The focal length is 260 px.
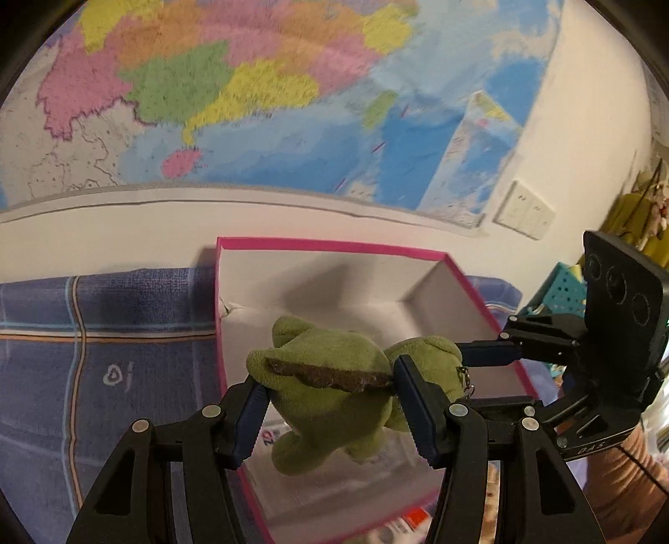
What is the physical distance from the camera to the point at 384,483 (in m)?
0.19

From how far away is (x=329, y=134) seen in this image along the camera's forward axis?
0.21 metres

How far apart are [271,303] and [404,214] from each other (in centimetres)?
19.8

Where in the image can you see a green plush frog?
(334, 401)

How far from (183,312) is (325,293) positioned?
17.3cm

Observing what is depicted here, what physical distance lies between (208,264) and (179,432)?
22.8 centimetres

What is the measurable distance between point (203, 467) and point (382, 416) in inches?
3.21

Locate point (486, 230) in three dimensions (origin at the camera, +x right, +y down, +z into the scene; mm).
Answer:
(262, -108, 383)

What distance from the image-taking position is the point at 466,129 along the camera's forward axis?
23.5 centimetres

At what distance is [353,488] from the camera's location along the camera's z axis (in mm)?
181

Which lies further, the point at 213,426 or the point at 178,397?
the point at 178,397

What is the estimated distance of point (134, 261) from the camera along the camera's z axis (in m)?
0.22

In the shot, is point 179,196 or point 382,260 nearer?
point 179,196

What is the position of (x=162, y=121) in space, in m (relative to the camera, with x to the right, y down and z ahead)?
(-0.145, -0.143, 0.143)

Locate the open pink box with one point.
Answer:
(334, 247)

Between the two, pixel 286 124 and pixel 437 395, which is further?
pixel 286 124

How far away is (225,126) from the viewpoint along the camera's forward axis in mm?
170

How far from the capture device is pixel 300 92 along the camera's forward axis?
170mm

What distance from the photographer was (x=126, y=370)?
0.19m
